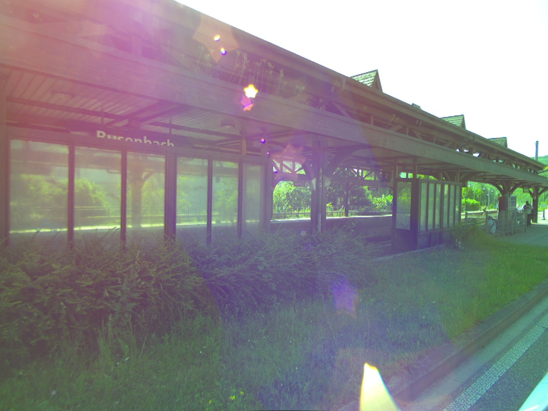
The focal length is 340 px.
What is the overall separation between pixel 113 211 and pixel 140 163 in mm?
710

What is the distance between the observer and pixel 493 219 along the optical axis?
600 inches

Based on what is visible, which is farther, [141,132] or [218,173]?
[141,132]

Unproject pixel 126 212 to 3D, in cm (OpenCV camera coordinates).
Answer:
(-192, 8, 453)

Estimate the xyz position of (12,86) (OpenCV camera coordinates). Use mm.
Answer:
(-3220, -1412, 4327)

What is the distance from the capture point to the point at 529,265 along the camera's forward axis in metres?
7.40

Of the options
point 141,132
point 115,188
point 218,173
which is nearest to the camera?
point 115,188

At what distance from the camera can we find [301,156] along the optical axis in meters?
8.72

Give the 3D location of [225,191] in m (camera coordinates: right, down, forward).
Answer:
(-0.79, -0.22, 5.58)

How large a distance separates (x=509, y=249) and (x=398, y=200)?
3.55 meters

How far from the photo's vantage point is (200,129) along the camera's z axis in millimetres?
7116

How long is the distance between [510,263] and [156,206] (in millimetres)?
7581

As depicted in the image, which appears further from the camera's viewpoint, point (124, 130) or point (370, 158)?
point (370, 158)

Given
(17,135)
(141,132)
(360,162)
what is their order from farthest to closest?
(360,162) → (141,132) → (17,135)

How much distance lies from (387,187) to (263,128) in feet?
168

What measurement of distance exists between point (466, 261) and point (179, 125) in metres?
7.03

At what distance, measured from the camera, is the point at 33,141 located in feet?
12.9

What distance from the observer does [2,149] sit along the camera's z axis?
3.69 metres

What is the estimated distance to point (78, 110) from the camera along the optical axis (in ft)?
18.5

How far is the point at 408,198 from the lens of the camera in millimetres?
10668

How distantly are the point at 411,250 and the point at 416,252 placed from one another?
0.39 metres

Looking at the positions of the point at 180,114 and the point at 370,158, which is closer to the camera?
the point at 180,114

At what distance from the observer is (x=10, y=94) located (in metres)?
4.60
